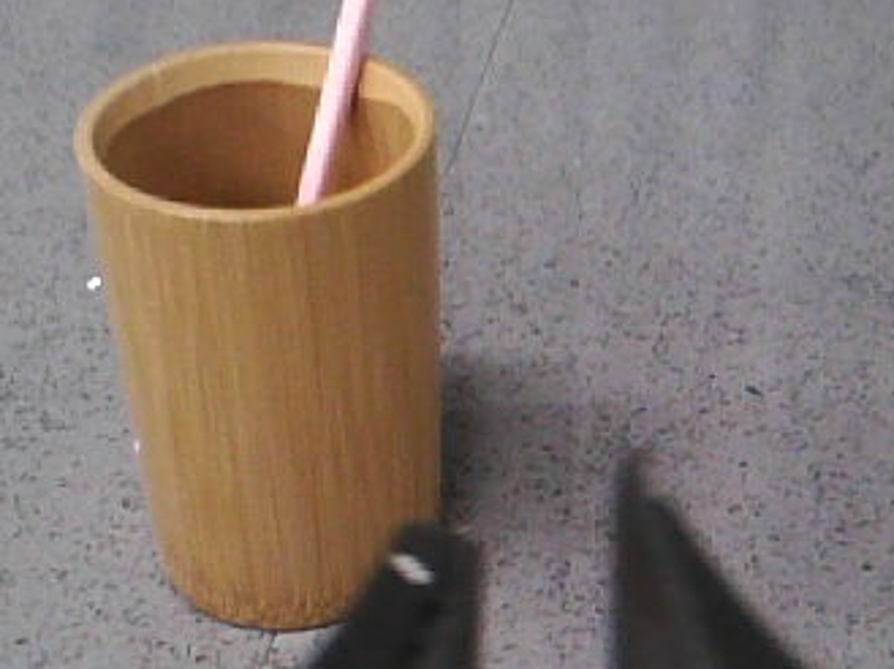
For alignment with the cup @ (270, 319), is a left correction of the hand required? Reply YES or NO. YES.
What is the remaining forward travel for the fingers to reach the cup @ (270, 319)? Approximately 0.17 metres.
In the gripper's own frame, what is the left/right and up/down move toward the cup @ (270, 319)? Left by 0.06 metres, then down by 0.05 metres.
